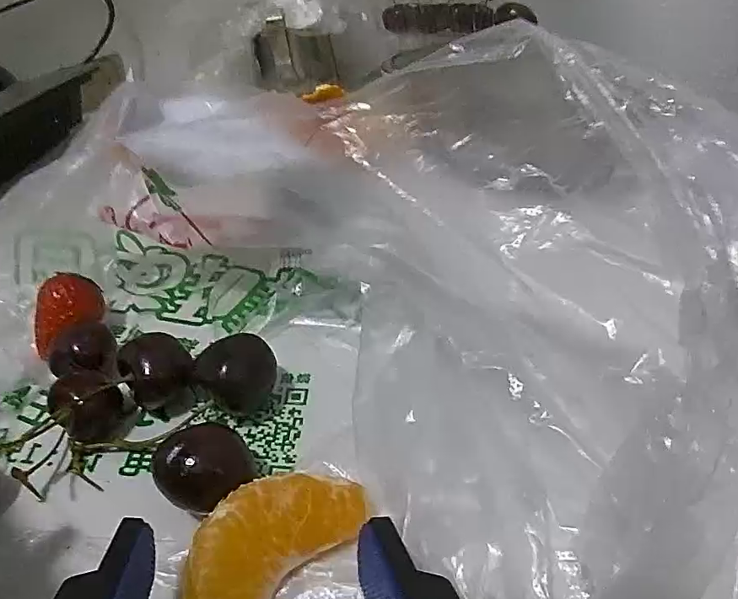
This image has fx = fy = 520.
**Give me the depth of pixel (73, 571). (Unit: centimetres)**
roughly 12.0 centimetres

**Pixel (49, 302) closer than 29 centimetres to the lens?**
yep

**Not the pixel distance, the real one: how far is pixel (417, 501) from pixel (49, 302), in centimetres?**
roughly 16.8 centimetres

